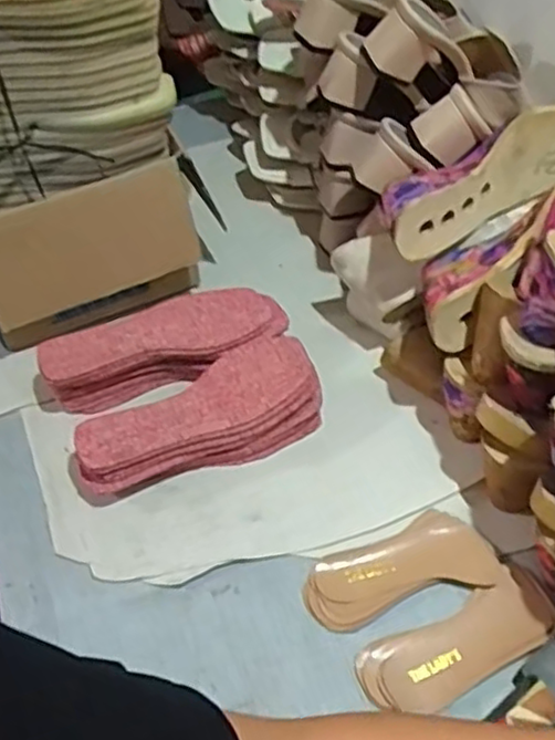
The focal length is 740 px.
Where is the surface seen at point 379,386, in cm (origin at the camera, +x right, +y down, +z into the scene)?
(10.8, 1.8, 79.1)

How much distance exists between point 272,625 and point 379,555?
11.2 centimetres

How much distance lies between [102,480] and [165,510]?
0.228 ft

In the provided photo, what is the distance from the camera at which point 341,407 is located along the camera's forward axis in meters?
0.779

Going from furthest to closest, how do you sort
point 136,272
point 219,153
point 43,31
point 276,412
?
point 219,153 > point 136,272 > point 276,412 > point 43,31

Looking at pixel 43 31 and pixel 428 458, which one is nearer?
pixel 43 31

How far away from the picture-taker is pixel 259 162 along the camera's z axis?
951 mm

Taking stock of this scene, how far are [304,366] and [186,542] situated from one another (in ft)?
0.666

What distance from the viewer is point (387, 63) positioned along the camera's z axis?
2.378ft

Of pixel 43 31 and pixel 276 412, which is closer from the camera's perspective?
pixel 43 31

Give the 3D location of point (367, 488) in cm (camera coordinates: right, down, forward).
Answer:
(8.6, 11.3, 71.0)

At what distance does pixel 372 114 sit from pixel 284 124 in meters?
0.191

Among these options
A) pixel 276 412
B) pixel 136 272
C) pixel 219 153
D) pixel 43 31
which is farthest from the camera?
pixel 219 153

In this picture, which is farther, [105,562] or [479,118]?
[479,118]

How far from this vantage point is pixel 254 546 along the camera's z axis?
676mm

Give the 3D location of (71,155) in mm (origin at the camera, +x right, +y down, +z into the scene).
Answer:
(-197, -204, 713)

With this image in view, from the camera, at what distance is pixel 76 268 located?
75.8cm

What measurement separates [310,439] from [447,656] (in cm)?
24.5

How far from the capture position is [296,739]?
13.61 inches

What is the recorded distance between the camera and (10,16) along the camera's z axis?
0.596 m

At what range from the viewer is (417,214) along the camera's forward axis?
0.685 metres

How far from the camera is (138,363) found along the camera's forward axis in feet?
2.482

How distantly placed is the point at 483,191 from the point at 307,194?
0.297 metres
